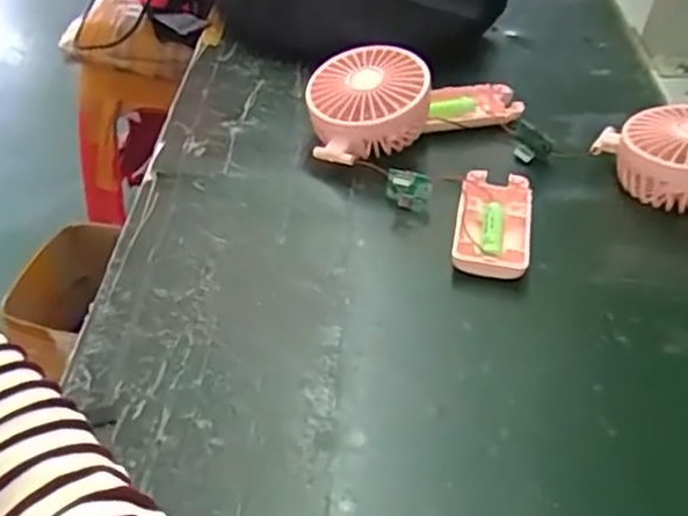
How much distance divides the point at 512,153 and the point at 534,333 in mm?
185

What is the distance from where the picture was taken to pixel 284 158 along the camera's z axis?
55.1 centimetres

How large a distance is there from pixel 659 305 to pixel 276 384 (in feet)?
0.752

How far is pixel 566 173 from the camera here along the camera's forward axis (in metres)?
0.540

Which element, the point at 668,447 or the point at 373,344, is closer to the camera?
the point at 668,447

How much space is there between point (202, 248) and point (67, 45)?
748 millimetres

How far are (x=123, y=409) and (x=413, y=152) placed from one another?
0.987 feet

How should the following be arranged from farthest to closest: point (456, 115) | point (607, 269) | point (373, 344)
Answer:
point (456, 115), point (607, 269), point (373, 344)

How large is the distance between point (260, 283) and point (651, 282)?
0.780ft

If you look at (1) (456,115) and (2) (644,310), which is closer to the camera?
(2) (644,310)

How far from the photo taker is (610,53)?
68.4 cm

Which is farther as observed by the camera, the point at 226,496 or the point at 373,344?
the point at 373,344

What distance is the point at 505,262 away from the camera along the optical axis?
1.450 ft

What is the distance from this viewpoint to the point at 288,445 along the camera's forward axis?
1.176 ft

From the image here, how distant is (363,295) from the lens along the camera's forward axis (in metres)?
0.438

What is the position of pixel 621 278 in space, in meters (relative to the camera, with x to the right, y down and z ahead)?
(0.169, 0.013, 0.452)

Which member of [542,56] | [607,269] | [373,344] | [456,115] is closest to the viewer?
[373,344]

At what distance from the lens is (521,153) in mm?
545

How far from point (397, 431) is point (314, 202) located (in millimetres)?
195

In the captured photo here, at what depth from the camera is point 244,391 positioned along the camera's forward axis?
1.258 feet

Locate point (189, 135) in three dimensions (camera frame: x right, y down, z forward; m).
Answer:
(-0.118, -0.093, 0.551)

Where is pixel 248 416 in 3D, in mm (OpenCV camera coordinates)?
(-49, 82, 371)

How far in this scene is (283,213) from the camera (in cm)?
49.2
